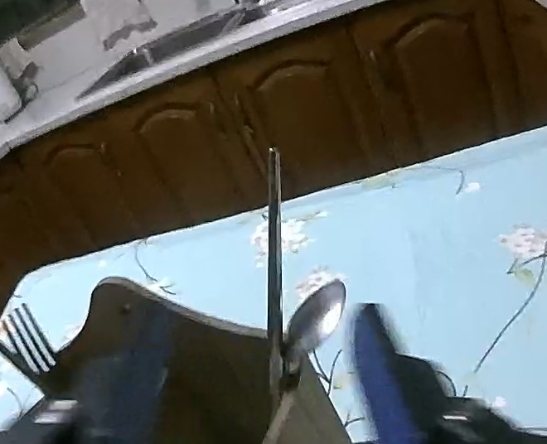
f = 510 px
Query: Any idea how far pixel (239, 27) is from the spoon located at (319, 319), in cm? No need to be exact.
Result: 117
Query: How much deeper does pixel (453, 21) sit in the image than the spoon located at (319, 319), in cm? No need to be exact.
Result: 87
Query: How much larger is the depth of pixel (239, 27) than that of pixel (74, 293), in cm? No need to be exact.
Result: 64
Query: What's the distance between pixel (453, 21) and pixel (26, 249), in cm? No need to be exact.
Result: 132
